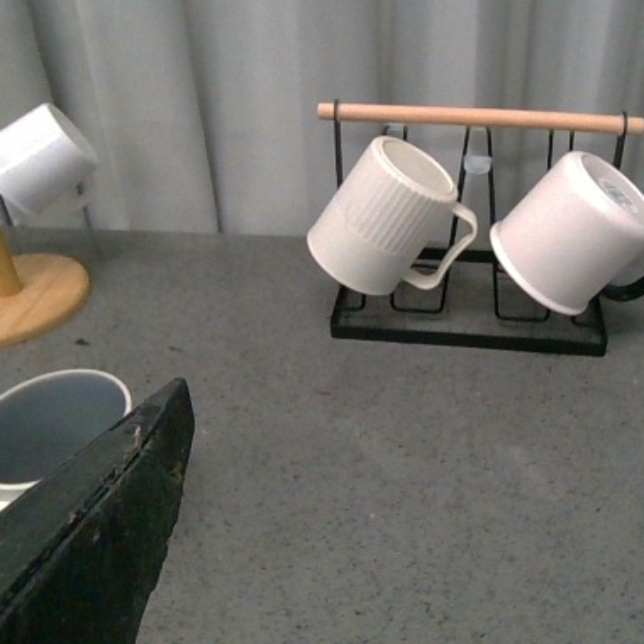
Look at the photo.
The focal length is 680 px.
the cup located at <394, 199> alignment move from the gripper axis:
0.6 in to the left, then 5.5 in down
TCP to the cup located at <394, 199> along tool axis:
13.8 in
